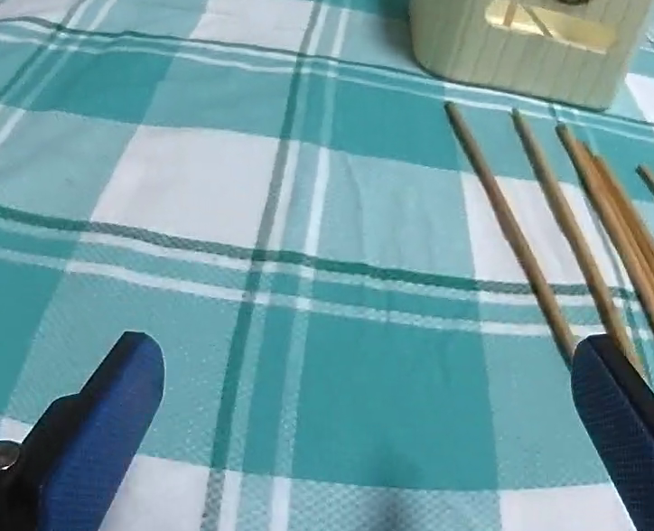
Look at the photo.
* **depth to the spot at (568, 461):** 18.9 cm
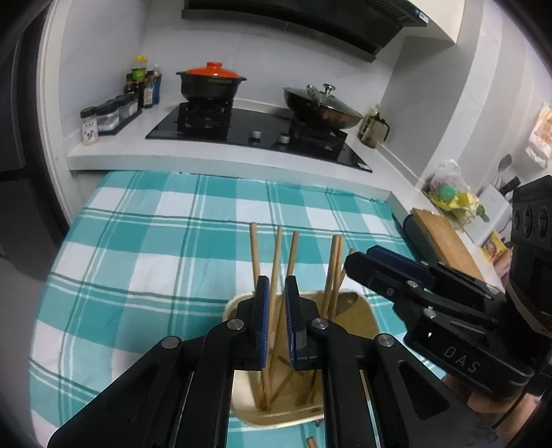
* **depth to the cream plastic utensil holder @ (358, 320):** 21.4 cm
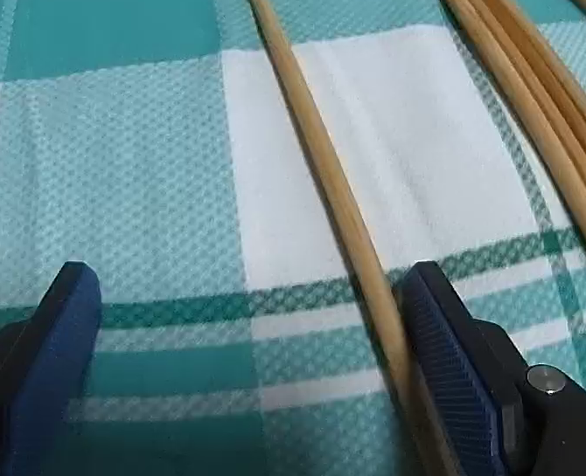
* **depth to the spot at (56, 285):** 10.5 cm
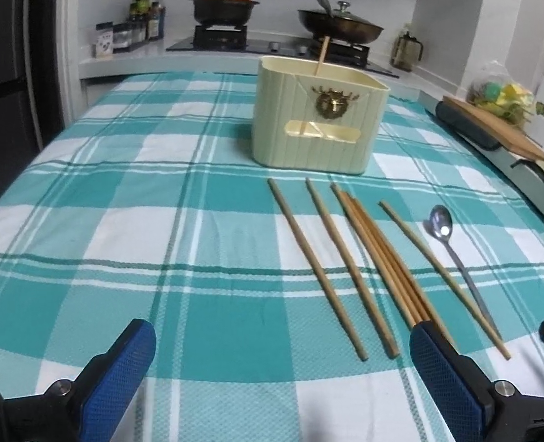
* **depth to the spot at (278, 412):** 15.6 cm
